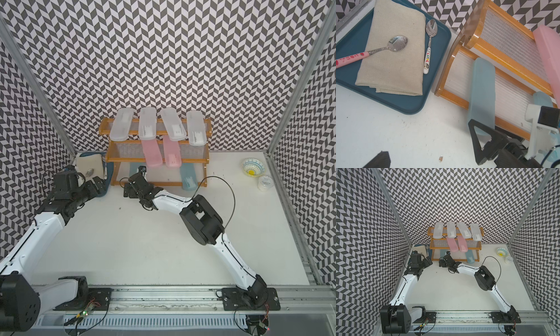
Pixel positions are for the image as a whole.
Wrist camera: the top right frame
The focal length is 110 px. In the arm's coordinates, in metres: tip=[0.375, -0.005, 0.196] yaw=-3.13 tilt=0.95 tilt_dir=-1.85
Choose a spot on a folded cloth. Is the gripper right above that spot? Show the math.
Folded cloth: pixel (396, 69)
Going straight down, the gripper lands at: (407, 148)
Offset right in the picture ≈ -0.049 m
Offset up in the picture ≈ 0.174 m
Picture right, in the arm's axes = (cos(yaw), sin(yaw)) = (cos(-3.13), sin(-3.13)) = (-1.000, -0.012)
Picture up, in the arm's axes = (-sin(yaw), cos(yaw)) = (0.012, -1.000)
Move = offset right × picture right + offset up × picture up = -0.049 × (-1.000, -0.012) + 0.174 × (0.012, -1.000) = (0.051, -0.173) m
New position = tip + move = (0.375, -0.005) + (0.051, -0.173) = (0.426, -0.178) m
Length of the move = √(0.051² + (-0.173)²) = 0.180 m
Lined up (within 0.02 m)? 0.180 ≥ 0.02, so no
